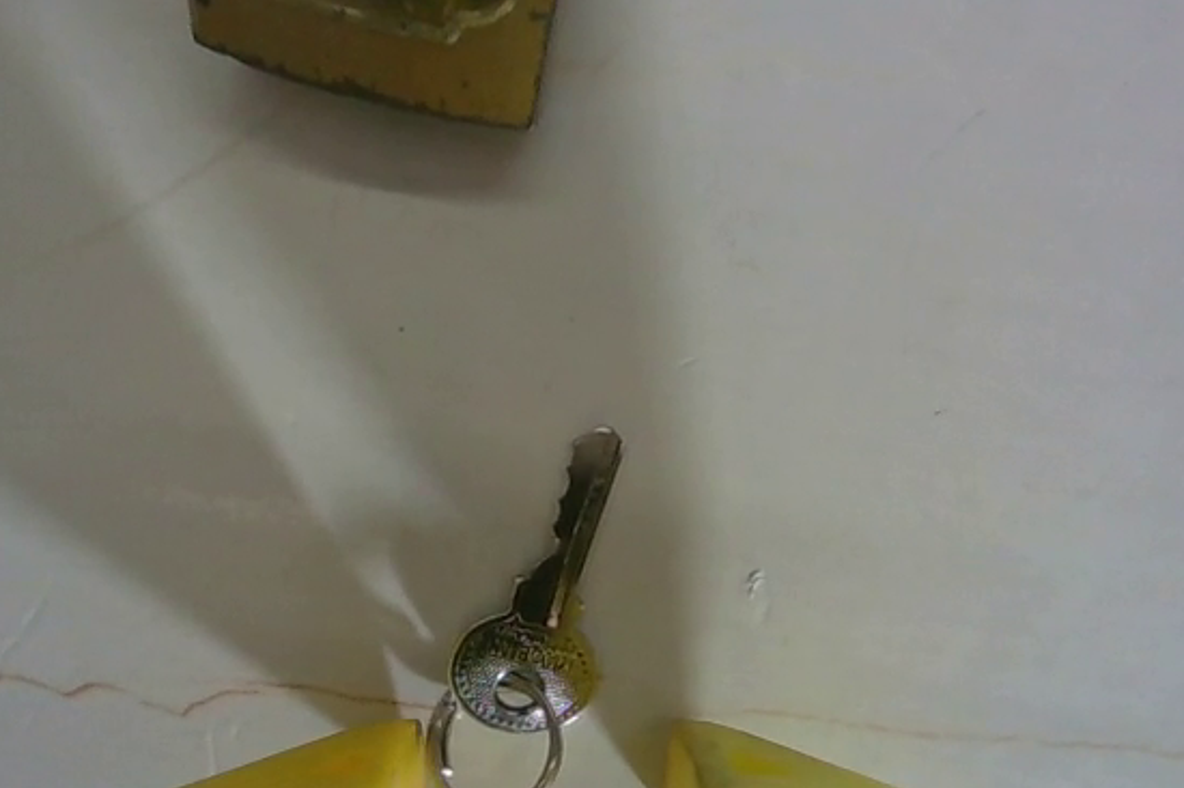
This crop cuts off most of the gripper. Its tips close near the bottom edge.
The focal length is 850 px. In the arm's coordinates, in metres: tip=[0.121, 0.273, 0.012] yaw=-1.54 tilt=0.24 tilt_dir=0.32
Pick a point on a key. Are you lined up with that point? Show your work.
Key: pixel (534, 638)
Spot straight below the gripper: (546, 762)
Gap right in the image ≈ -0.001 m
Gap up in the image ≈ 0.016 m
Image right, in the arm's axes = (cos(yaw), sin(yaw)) = (cos(-1.54), sin(-1.54)) = (0.031, -1.000)
Image up, in the arm's axes = (-sin(yaw), cos(yaw)) = (1.000, 0.031)
Move = gap right * image right + gap up * image up = -0.001 * (0.031, -1.000) + 0.016 * (1.000, 0.031) = (0.016, 0.001) m
Target = tip + move = (0.121, 0.273) + (0.016, 0.001) = (0.137, 0.274) m
Distance to move = sqrt(0.016^2 + 0.001^2) = 0.016 m
Lined up (within 0.02 m)? 0.016 < 0.02, so yes
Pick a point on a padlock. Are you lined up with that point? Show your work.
Padlock: pixel (435, 29)
Spot straight below the gripper: (546, 762)
Gap right in the image ≈ -0.007 m
Gap up in the image ≈ 0.071 m
Image right, in the arm's axes = (cos(yaw), sin(yaw)) = (cos(-1.54), sin(-1.54)) = (0.031, -1.000)
Image up, in the arm's axes = (-sin(yaw), cos(yaw)) = (1.000, 0.031)
Move = gap right * image right + gap up * image up = -0.007 * (0.031, -1.000) + 0.071 * (1.000, 0.031) = (0.071, 0.009) m
Target = tip + move = (0.121, 0.273) + (0.071, 0.009) = (0.192, 0.282) m
Distance to move = sqrt(0.071^2 + 0.009^2) = 0.072 m
Lined up (within 0.02 m)? 0.072 >= 0.02, so no
